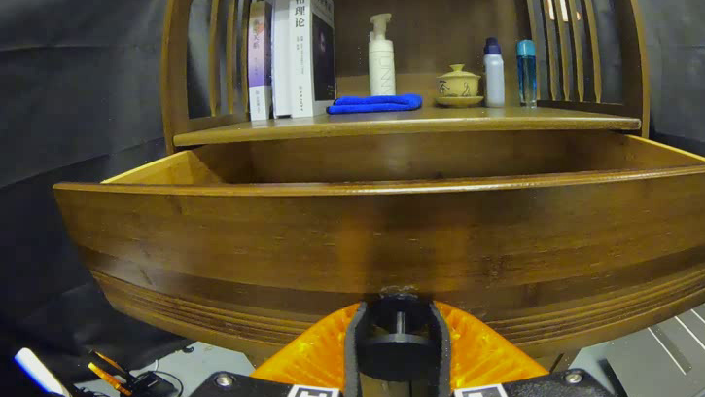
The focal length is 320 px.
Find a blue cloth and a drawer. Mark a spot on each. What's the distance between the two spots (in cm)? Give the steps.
Blue cloth: pixel (382, 103), depth ~ 49.1 cm
Drawer: pixel (568, 232), depth ~ 13.9 cm
Difference across the image ~ 19.1 cm
Depth difference = 49.1 - 13.9 = 35.2 cm
Straight-line distance = sqrt(difference across the image**2 + depth difference**2) = sqrt(19.1**2 + 35.2**2) = 40.0 cm
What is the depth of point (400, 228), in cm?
14.0
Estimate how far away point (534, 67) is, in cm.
52.8
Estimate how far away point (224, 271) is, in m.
0.153
